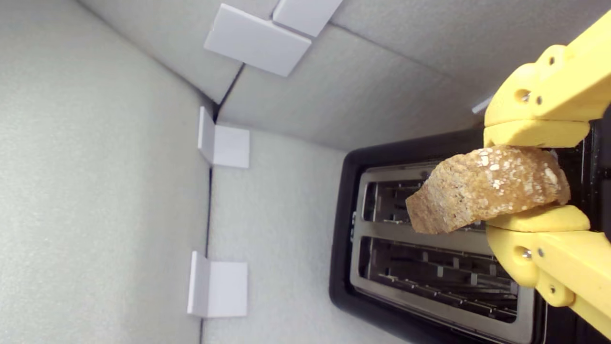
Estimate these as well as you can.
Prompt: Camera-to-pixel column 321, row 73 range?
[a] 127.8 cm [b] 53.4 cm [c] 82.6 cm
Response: b

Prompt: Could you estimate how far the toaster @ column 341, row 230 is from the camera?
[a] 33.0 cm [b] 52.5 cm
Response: b

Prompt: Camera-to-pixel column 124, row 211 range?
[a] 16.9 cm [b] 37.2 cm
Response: b

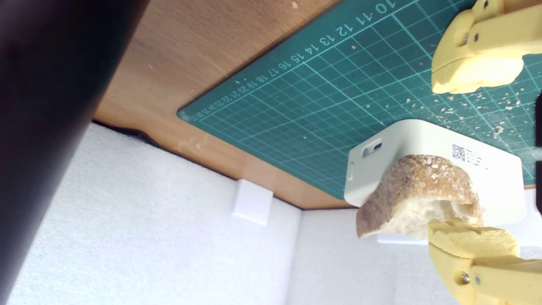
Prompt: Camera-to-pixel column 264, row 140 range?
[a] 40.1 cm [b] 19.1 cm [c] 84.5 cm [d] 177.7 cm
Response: a

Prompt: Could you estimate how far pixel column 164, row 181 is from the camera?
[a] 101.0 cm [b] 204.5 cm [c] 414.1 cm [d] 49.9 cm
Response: d

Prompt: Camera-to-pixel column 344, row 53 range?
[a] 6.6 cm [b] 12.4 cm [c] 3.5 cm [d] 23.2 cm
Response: d

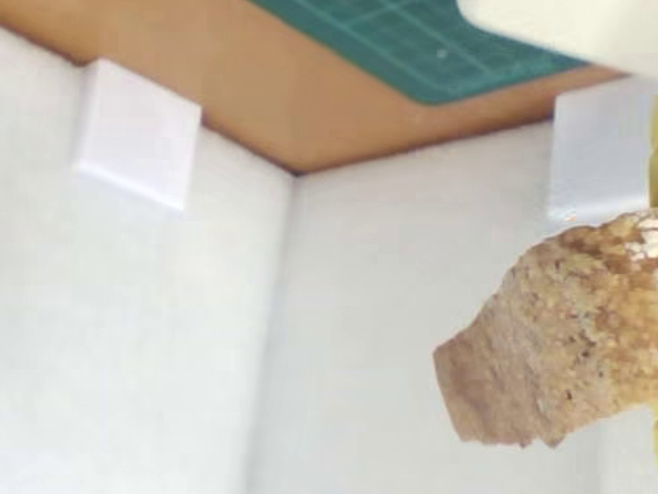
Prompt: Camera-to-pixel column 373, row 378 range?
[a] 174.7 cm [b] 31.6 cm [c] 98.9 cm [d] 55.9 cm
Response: d

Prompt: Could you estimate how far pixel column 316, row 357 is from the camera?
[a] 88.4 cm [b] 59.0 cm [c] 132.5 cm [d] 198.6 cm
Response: b

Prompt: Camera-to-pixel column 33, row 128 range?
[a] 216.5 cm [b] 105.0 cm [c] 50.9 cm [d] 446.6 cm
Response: c

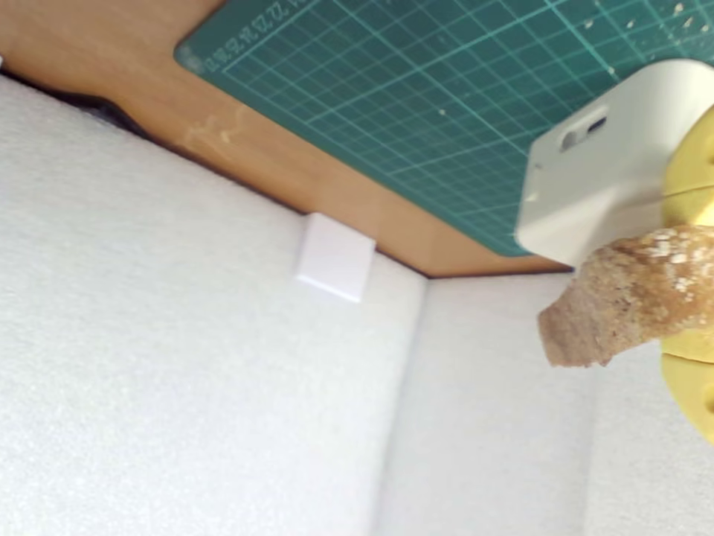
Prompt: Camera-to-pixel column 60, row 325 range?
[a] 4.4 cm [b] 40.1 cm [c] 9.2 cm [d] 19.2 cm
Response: b

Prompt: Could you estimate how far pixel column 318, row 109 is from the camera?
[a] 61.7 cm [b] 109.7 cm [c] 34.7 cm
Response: c

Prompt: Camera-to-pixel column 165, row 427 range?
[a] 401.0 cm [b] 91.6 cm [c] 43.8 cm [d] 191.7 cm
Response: c

